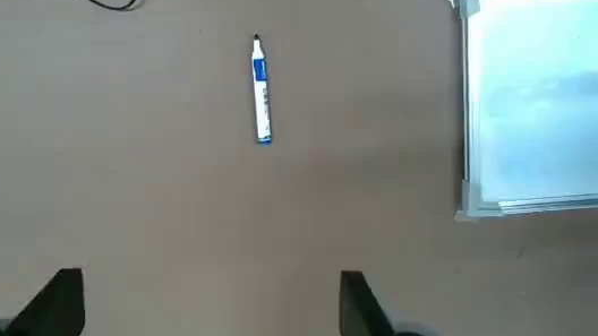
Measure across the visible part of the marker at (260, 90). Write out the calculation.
Actual size ≈ 13.6 cm
Endpoints: (257, 35), (264, 143)
Size in the image = √((264 - 257)² + (143 - 35)²) = 108 px
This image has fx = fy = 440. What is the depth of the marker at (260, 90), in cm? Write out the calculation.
Depth = focal length · actual size / size in the image = 440 · 13.6 / 108 = 55.4 cm
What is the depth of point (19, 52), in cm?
56.8
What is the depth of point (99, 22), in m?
0.56
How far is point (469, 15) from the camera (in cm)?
51.9
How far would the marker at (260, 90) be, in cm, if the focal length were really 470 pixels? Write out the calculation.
Depth = focal length · actual size / size in the image = 470 · 13.6 / 108 = 59.2 cm
